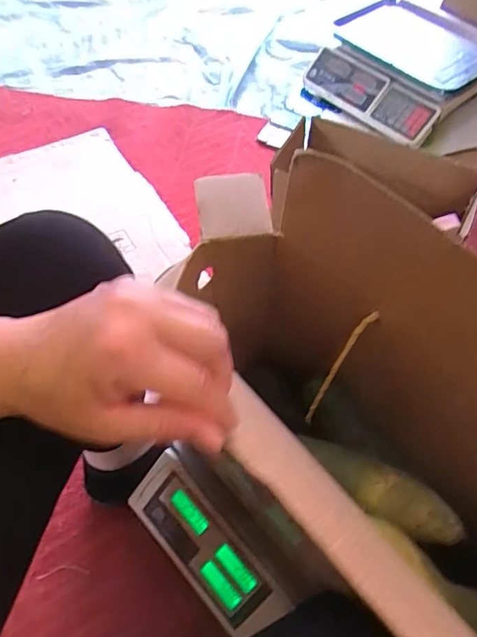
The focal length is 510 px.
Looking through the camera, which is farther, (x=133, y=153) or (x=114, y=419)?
(x=133, y=153)

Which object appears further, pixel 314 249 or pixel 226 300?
pixel 226 300

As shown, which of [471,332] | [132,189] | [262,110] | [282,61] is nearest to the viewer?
[471,332]

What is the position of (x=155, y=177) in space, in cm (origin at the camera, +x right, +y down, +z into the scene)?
(-16.6, -28.3, 103.8)

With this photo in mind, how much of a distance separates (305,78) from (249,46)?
397 mm

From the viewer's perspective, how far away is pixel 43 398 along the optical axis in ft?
0.774

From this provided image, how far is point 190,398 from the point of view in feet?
0.764

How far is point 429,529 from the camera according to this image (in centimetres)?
42.3

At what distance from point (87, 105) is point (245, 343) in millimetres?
884

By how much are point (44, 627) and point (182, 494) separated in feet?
0.722

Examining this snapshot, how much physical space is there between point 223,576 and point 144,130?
90.9 centimetres

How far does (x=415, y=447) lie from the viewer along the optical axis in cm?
47.4

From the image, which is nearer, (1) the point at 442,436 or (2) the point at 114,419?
(2) the point at 114,419

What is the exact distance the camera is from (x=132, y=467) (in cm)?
62.3

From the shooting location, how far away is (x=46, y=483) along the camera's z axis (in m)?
0.475

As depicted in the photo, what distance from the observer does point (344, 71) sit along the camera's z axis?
1.176 metres

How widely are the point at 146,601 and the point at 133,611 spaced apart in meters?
0.019

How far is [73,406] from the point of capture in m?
0.233

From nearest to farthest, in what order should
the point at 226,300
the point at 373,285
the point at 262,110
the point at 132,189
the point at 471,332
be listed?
1. the point at 471,332
2. the point at 373,285
3. the point at 226,300
4. the point at 132,189
5. the point at 262,110

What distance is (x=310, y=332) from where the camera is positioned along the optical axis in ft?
1.679

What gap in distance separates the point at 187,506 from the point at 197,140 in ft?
2.564

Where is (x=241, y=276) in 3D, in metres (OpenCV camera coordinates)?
(0.004, -0.040, 0.489)

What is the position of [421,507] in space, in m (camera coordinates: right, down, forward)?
(0.158, 0.164, 0.430)
